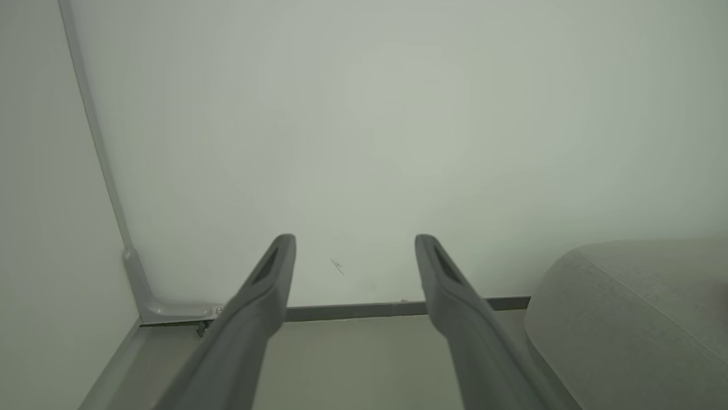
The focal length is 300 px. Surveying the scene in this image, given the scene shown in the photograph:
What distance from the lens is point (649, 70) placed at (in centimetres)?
70.6

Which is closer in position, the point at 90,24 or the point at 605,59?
the point at 90,24

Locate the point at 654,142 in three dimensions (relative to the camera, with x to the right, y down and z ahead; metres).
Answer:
(0.773, -0.169, 0.777)

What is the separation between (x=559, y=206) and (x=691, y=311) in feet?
1.460

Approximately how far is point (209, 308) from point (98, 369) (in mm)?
261

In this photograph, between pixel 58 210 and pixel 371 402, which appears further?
pixel 371 402

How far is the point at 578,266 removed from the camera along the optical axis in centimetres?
59.0

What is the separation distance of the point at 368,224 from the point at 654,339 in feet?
1.909

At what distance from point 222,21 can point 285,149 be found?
27.9 cm

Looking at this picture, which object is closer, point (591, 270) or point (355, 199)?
point (591, 270)

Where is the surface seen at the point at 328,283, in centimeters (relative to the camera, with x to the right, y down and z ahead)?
(-10.0, 22.6, 84.4)

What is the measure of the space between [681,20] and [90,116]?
1344mm

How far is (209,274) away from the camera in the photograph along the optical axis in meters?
0.789

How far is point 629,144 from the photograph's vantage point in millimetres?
774

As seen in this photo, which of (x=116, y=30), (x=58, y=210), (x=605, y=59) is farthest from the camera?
(x=605, y=59)

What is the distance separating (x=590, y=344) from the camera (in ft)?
1.685

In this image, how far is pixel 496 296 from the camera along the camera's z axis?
92.0cm

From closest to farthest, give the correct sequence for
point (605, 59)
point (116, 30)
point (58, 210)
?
point (58, 210) < point (116, 30) < point (605, 59)

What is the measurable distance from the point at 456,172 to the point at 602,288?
1.271 ft

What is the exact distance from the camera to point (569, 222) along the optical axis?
0.848 metres

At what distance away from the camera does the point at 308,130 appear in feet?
2.280

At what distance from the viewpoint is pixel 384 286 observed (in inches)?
34.11

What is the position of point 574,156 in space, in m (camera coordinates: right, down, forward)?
(0.546, -0.126, 0.775)
